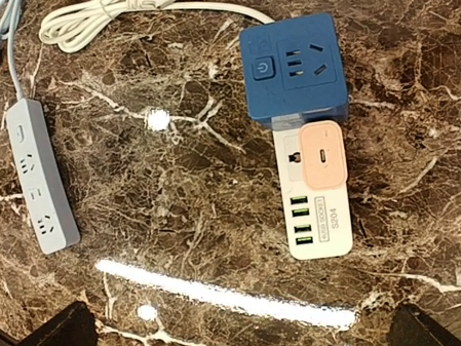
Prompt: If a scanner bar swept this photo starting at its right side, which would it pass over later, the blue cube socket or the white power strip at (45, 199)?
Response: the white power strip

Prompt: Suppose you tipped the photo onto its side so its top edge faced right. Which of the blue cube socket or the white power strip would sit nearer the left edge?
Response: the white power strip

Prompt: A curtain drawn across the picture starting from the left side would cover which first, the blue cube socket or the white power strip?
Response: the white power strip

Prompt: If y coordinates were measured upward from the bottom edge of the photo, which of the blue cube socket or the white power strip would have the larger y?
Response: the blue cube socket

